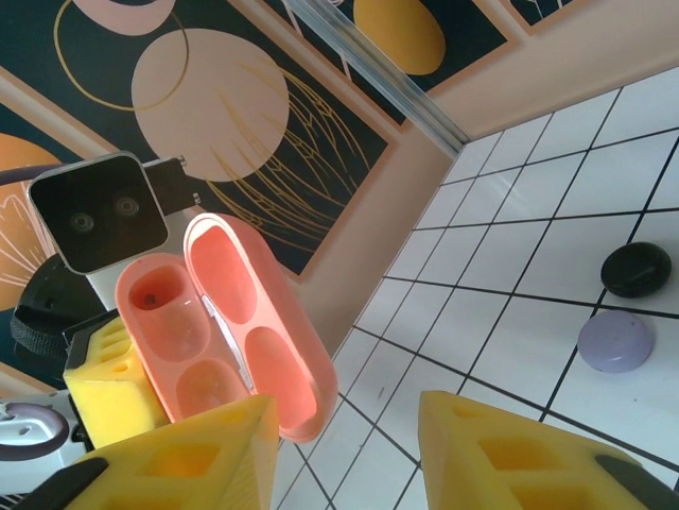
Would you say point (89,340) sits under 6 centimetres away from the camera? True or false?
False
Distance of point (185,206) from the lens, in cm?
About 19.3 centimetres.
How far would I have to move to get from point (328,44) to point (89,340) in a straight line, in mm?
Just about 744 millimetres.
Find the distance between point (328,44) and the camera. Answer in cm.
75.7 centimetres from the camera.
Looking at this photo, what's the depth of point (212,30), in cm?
Estimated at 69.1 centimetres.
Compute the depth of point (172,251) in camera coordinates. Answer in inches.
Depth: 7.5 inches.
